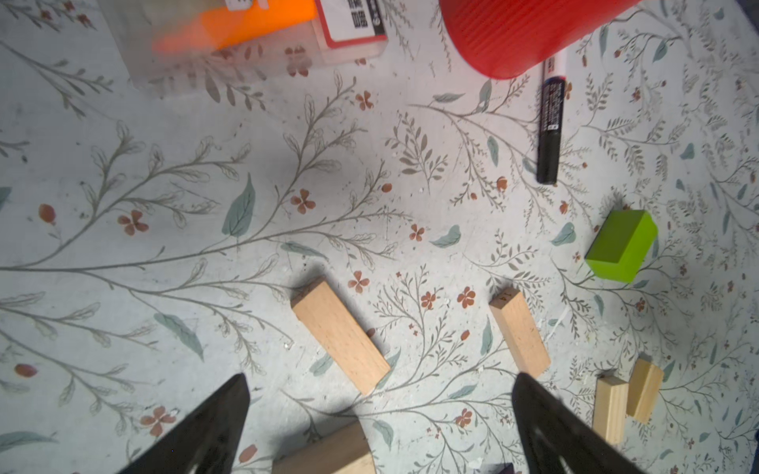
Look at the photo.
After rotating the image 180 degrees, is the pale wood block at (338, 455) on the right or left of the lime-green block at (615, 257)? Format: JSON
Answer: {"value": "right"}
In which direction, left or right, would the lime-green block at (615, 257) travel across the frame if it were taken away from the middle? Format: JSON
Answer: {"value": "right"}
